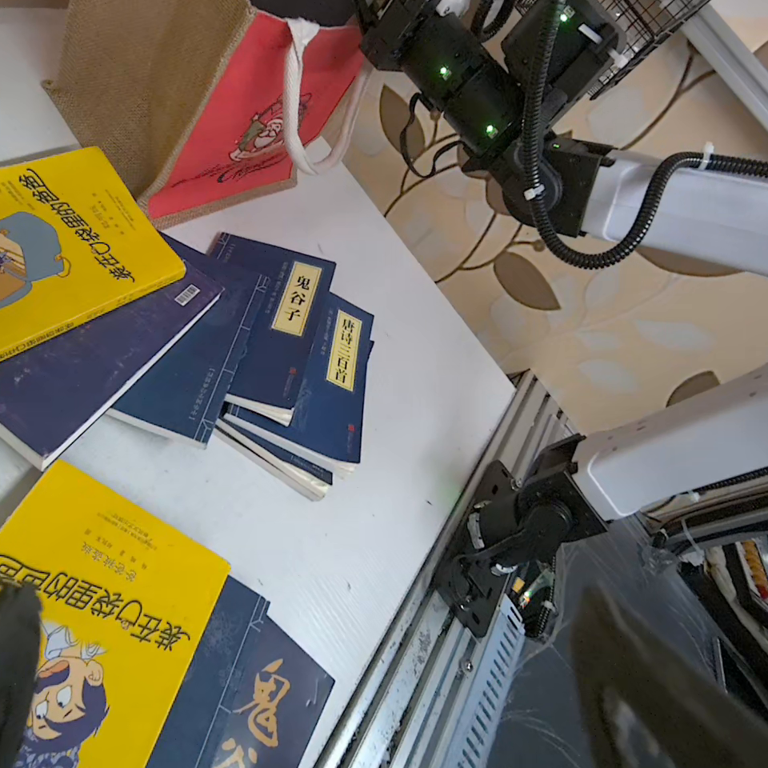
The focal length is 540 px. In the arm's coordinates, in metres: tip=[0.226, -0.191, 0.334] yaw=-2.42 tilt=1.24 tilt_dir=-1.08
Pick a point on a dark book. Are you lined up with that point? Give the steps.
Dark book: at (172, 401)
Going straight down, the gripper lands at: (0, 738)
Gap right in the picture ≈ 0.054 m
Gap up in the picture ≈ 0.202 m
Picture right, in the arm's axes = (cos(yaw), sin(yaw)) = (cos(-2.42), sin(-2.42)) = (-0.751, -0.661)
Picture up, in the arm's axes = (-sin(yaw), cos(yaw)) = (0.661, -0.751)
Move = gap right × picture right + gap up × picture up = 0.054 × (-0.751, -0.661) + 0.202 × (0.661, -0.751) = (0.093, -0.187) m
New position = tip + move = (0.226, -0.191) + (0.093, -0.187) = (0.319, -0.378) m
Length of the move = √(0.093² + (-0.187)²) = 0.209 m
Lined up (within 0.02 m)? 0.209 ≥ 0.02, so no
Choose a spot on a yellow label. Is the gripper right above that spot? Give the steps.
Yellow label: at (294, 307)
Going straight down, the gripper lands at: (0, 738)
Gap right in the picture ≈ 0.151 m
Gap up in the picture ≈ 0.319 m
Picture right, in the arm's axes = (cos(yaw), sin(yaw)) = (cos(-2.42), sin(-2.42)) = (-0.751, -0.661)
Picture up, in the arm's axes = (-sin(yaw), cos(yaw)) = (0.661, -0.751)
Move = gap right × picture right + gap up × picture up = 0.151 × (-0.751, -0.661) + 0.319 × (0.661, -0.751) = (0.097, -0.339) m
New position = tip + move = (0.226, -0.191) + (0.097, -0.339) = (0.323, -0.530) m
Length of the move = √(0.097² + (-0.339)²) = 0.353 m
Lined up (within 0.02 m)? 0.353 ≥ 0.02, so no
